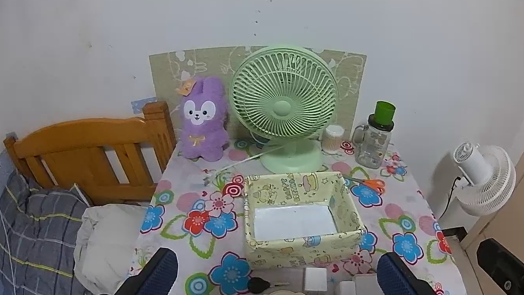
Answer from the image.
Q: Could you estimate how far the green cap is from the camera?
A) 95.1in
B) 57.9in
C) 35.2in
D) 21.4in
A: D
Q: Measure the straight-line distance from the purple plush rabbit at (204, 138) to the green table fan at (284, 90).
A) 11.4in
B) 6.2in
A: A
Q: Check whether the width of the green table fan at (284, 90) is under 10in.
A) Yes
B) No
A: A
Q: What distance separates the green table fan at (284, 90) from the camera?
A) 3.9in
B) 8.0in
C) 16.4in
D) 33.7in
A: C
